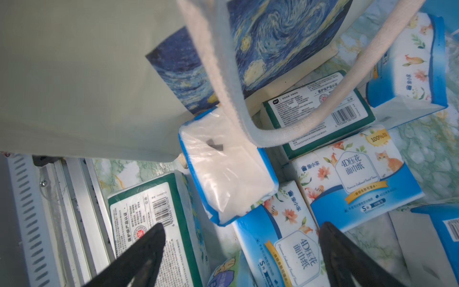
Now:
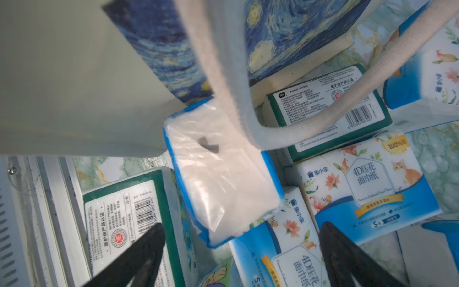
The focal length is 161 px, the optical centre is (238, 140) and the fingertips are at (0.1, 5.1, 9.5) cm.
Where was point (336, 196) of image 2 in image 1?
[327, 186]
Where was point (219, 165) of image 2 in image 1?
[224, 160]
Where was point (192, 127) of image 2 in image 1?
[201, 132]
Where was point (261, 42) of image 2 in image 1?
[253, 62]
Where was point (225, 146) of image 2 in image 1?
[228, 145]
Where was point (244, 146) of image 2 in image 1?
[244, 144]
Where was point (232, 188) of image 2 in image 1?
[235, 177]
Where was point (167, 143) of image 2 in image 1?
[182, 145]
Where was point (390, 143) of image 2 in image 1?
[372, 137]
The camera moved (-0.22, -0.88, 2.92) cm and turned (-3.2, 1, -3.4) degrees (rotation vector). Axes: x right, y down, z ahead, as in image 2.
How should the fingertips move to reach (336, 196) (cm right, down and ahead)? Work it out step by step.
Same point in image 1: (327, 186)
Lens distortion: small
Without the rotation = (327, 186) rotated by (3.2, -1, 3.4) degrees = (320, 181)
Shift in x = 320 - 336 = -16 px
Pixels from centre = 320 - 238 = 82 px
Depth = (focal length * move right - pixels from centre * move ahead) / shift = (161 * (-0.22) - 82 * 2.92) / (-16) = (-35.42 - 239.44) / (-16) = -274.86 / (-16) = 17.2 cm
Right of the camera ~ 10.5 cm
Down from the camera ~ 5.6 cm
Offset = (right, down, depth) - fingertips = (10.5, 5.6, 17.2) - (0.1, 5.1, 9.5) = (10.4, 0.5, 7.7) cm
Would the fingertips close on that exact spot? no
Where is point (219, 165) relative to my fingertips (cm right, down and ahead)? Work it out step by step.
Same point in image 1: (224, 160)
Lens distortion: small
Without the rotation = (224, 160) rotated by (3.2, -1, 3.4) degrees = (220, 150)
Shift in y = 150 - 165 = -15 px
Pixels from centre = 150 - 140 = 10 px
Depth = (focal length * move down - pixels from centre * move ahead) / shift = (161 * (-0.88) - 10 * 2.92) / (-15) = (-141.68 - 29.2) / (-15) = -170.88 / (-15) = 11.4 cm
Right of the camera ~ -1.3 cm
Down from the camera ~ 1.6 cm
Offset = (right, down, depth) - fingertips = (-1.3, 1.6, 11.4) - (0.1, 5.1, 9.5) = (-1.4, -3.5, 1.9) cm
Would the fingertips close on that exact spot? no
